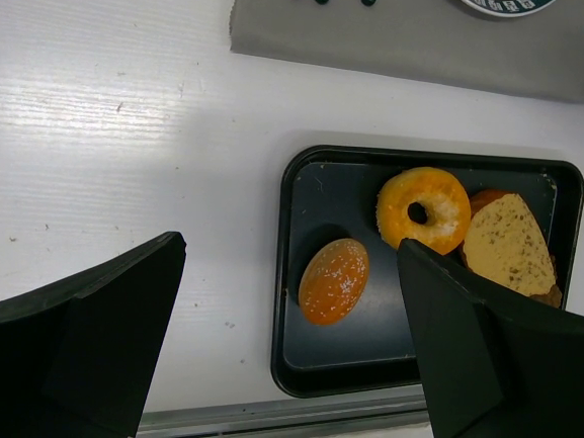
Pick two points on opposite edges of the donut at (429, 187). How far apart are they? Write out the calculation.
Real size ≈ 8.9 cm
Opposite edges: (378, 203), (469, 215)
Apparent size = √((469 − 378)² + (215 − 203)²) = 92 px
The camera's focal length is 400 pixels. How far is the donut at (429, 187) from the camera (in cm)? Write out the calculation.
Depth = focal length × real size ÷ apparent size = 400 × 8.9 ÷ 92 = 38.7 cm
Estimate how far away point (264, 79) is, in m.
0.339
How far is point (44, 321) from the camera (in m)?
0.069
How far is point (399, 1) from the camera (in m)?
0.351
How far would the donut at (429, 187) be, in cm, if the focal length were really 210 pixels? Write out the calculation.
Depth = focal length × real size ÷ apparent size = 210 × 8.9 ÷ 92 = 20.3 cm
